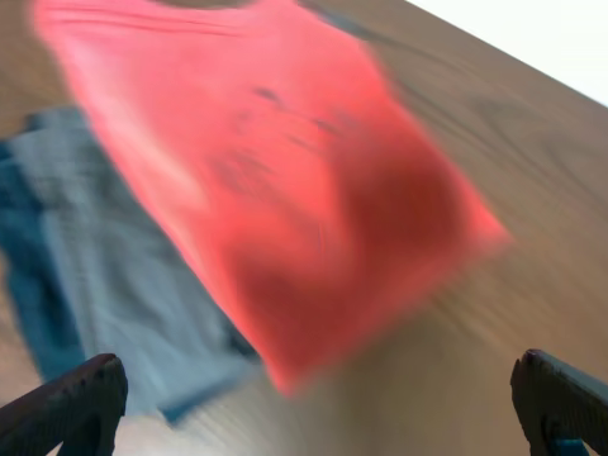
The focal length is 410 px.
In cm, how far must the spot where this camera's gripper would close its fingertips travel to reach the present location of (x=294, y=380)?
15.7

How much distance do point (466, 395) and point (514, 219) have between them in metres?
0.187

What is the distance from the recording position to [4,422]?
6.4cm

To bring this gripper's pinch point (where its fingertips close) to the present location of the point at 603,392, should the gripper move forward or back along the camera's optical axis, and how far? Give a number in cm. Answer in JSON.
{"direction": "back", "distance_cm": 2.7}

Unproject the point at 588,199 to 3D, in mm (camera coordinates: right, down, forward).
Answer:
(314, -31, 437)

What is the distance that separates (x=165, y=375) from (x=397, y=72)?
1.312 ft

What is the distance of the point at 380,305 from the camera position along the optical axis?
241 mm

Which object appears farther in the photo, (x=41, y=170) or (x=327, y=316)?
(x=41, y=170)

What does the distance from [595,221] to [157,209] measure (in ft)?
1.448

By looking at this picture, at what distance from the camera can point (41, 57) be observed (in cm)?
43.7

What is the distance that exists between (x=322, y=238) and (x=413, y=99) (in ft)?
0.949

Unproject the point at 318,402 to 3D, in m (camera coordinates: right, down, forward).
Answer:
(0.012, 0.145, 0.342)

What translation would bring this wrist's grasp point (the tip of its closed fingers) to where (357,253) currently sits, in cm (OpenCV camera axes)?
(2.9, -1.8, 14.8)

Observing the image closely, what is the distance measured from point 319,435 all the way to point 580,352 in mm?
258

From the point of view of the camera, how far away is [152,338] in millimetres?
245

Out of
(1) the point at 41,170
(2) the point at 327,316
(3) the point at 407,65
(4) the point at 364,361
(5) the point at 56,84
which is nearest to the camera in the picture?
(2) the point at 327,316

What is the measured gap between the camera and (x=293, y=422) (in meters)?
0.335

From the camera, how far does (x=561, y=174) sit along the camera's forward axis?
44.5cm

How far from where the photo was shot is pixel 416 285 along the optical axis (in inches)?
9.51

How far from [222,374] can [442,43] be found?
454 millimetres

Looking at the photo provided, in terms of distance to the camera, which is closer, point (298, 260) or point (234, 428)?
point (298, 260)

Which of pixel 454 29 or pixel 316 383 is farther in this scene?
pixel 454 29

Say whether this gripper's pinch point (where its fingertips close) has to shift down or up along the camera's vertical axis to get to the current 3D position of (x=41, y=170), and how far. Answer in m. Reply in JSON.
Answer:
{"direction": "up", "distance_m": 0.077}

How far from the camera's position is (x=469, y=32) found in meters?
0.506

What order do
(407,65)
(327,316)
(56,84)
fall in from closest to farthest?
(327,316) < (56,84) < (407,65)

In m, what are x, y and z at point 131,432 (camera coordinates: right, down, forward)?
(-0.134, 0.159, 0.323)

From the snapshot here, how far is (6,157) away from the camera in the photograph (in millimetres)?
336
